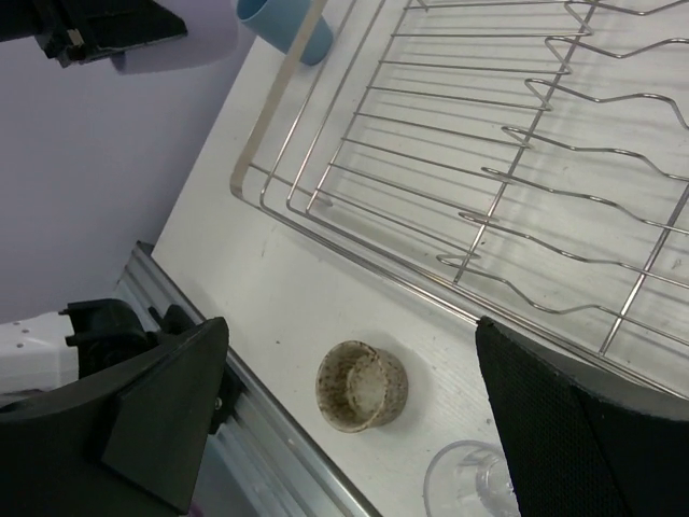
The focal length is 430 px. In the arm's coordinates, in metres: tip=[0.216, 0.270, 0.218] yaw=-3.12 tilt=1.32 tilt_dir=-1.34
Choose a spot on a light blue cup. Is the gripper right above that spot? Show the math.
Light blue cup: pixel (276, 21)
Spot straight below the gripper: (529, 371)
Offset right in the image ~ -0.191 m
Offset up in the image ~ 0.392 m
Image right, in the arm's axes = (cos(yaw), sin(yaw)) = (cos(-3.12), sin(-3.12)) = (-1.000, -0.022)
Image up, in the arm's axes = (-sin(yaw), cos(yaw)) = (0.022, -1.000)
Move = offset right * image right + offset up * image up = -0.191 * (-1.000, -0.022) + 0.392 * (0.022, -1.000) = (0.200, -0.388) m
Target = tip + move = (0.216, 0.270) + (0.200, -0.388) = (0.416, -0.118) m
Distance to move = sqrt(0.200**2 + (-0.388)**2) = 0.437 m
Lined up (within 0.02 m)? 0.437 >= 0.02, so no
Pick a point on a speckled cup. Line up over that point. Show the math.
Speckled cup: pixel (362, 387)
Spot straight below the gripper: (529, 371)
Offset right in the image ~ -0.142 m
Offset up in the image ~ -0.003 m
Image right, in the arm's axes = (cos(yaw), sin(yaw)) = (cos(-3.12), sin(-3.12)) = (-1.000, -0.022)
Image up, in the arm's axes = (-sin(yaw), cos(yaw)) = (0.022, -1.000)
Move = offset right * image right + offset up * image up = -0.142 * (-1.000, -0.022) + (-0.003) * (0.022, -1.000) = (0.142, 0.006) m
Target = tip + move = (0.216, 0.270) + (0.142, 0.006) = (0.358, 0.276) m
Distance to move = sqrt(0.142**2 + 0.006**2) = 0.142 m
Lined up to begin with (within 0.02 m)? 0.142 >= 0.02, so no
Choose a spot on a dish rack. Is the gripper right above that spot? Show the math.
Dish rack: pixel (487, 151)
Spot straight below the gripper: (529, 371)
Offset right in the image ~ -0.006 m
Offset up in the image ~ 0.184 m
Image right, in the arm's axes = (cos(yaw), sin(yaw)) = (cos(-3.12), sin(-3.12)) = (-1.000, -0.022)
Image up, in the arm's axes = (-sin(yaw), cos(yaw)) = (0.022, -1.000)
Move = offset right * image right + offset up * image up = -0.006 * (-1.000, -0.022) + 0.184 * (0.022, -1.000) = (0.010, -0.184) m
Target = tip + move = (0.216, 0.270) + (0.010, -0.184) = (0.226, 0.086) m
Distance to move = sqrt(0.010**2 + (-0.184)**2) = 0.184 m
Lined up (within 0.02 m)? 0.184 >= 0.02, so no
